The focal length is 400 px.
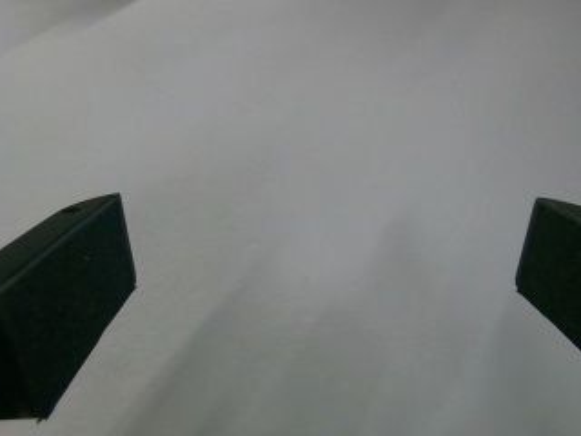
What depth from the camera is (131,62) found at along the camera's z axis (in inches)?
7.82

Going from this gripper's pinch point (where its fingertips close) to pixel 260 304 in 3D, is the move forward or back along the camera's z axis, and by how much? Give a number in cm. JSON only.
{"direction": "forward", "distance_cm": 2.3}

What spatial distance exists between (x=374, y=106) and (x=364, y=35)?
52mm

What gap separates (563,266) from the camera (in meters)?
0.077

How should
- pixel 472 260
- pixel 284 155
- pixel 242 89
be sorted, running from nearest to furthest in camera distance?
pixel 472 260 < pixel 284 155 < pixel 242 89

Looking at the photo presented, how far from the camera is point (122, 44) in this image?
8.11 inches

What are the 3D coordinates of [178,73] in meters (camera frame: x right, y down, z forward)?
(-0.055, -0.071, 0.194)

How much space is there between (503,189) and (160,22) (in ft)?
0.631

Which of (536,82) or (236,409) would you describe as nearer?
(236,409)

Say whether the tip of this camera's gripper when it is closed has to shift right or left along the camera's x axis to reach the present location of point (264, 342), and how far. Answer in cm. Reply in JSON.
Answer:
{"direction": "left", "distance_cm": 2.0}

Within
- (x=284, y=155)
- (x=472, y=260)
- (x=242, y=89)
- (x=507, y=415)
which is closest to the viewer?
(x=507, y=415)

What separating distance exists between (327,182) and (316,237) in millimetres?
25

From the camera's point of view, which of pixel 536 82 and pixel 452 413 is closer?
pixel 452 413

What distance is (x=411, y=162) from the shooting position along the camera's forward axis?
6.46 inches

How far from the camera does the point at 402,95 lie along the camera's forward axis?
0.185 meters

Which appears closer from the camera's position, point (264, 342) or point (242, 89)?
point (264, 342)

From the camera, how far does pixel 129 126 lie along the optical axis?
0.176m

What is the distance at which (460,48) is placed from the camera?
0.201m

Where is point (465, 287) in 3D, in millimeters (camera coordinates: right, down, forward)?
(61, 24, 136)

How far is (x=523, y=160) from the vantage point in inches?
6.45

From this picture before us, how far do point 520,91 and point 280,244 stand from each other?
0.139m

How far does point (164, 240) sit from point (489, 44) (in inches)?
7.43

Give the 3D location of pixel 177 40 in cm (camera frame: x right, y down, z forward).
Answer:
(-5.9, -9.3, 20.7)

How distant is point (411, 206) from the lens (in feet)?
0.502

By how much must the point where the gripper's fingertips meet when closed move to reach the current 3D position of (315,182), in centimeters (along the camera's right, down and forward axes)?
(-0.2, -1.6, 4.8)

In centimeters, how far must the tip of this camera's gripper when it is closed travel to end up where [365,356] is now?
4.6

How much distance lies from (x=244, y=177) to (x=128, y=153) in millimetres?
52
